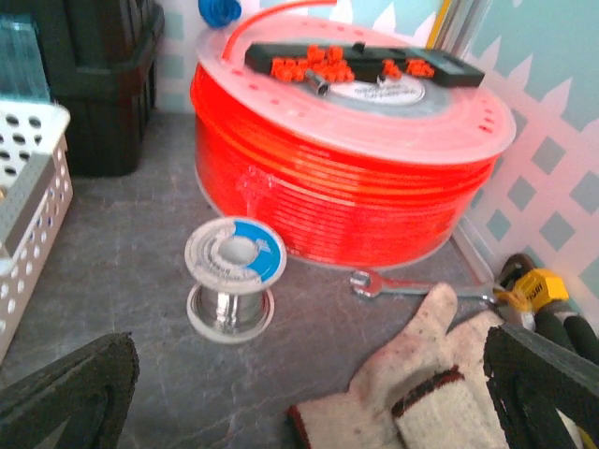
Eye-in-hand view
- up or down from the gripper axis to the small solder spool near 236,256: down
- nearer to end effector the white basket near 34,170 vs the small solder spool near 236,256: the small solder spool
